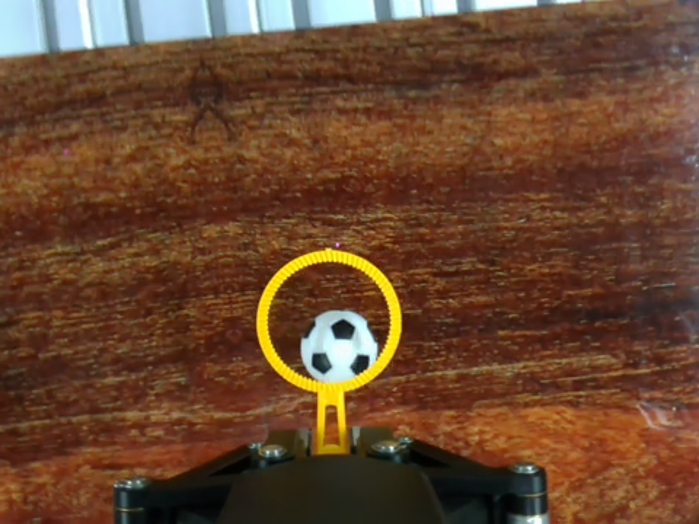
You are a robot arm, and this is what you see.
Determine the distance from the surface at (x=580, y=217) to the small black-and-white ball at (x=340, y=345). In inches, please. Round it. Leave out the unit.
5

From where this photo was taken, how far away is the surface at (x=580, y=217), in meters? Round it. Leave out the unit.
0.33

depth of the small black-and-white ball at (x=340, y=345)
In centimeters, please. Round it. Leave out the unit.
29

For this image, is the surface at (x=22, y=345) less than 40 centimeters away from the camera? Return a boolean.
true

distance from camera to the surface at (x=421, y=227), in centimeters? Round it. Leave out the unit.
32

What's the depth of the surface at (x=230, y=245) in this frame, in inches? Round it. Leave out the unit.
12

